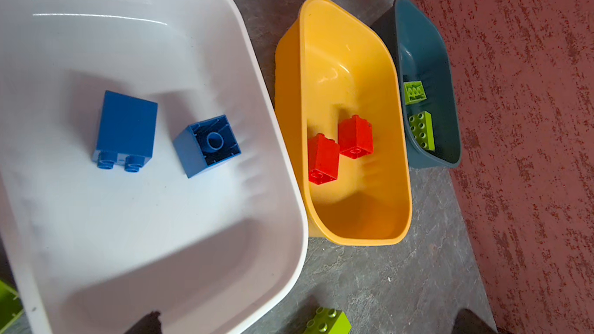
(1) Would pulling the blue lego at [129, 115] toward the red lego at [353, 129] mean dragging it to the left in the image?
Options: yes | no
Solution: no
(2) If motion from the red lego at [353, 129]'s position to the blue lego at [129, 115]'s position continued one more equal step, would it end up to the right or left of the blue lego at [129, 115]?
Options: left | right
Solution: left
